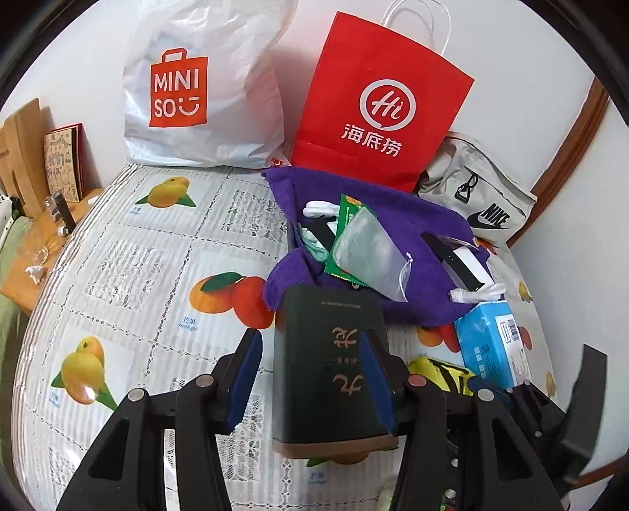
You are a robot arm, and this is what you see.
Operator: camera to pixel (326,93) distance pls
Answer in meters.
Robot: Its depth is about 0.272 meters.
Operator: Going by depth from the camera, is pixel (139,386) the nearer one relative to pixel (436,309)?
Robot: Yep
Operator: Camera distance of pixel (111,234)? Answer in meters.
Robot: 0.207 meters from the camera.
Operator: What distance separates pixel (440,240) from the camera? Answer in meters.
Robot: The depth is 0.337 meters.
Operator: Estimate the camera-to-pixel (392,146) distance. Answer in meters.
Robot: Looks like 0.328 meters.
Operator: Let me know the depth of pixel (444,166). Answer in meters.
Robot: It's 0.373 meters away.
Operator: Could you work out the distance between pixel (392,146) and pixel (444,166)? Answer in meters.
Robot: That's roughly 0.132 meters.
